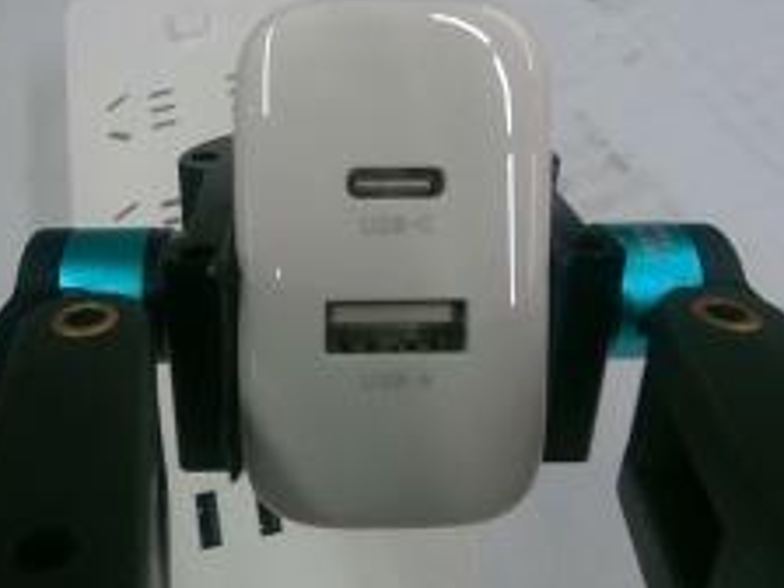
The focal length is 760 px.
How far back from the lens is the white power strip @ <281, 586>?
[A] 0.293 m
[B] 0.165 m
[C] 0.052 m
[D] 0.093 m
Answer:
B
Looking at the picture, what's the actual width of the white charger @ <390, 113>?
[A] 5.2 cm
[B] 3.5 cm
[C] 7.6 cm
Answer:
B
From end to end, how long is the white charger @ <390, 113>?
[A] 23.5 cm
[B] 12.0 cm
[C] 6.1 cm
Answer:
C
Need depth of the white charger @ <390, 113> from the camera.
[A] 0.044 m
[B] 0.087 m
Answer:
B
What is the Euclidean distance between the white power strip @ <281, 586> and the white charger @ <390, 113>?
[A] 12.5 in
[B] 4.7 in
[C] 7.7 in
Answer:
B
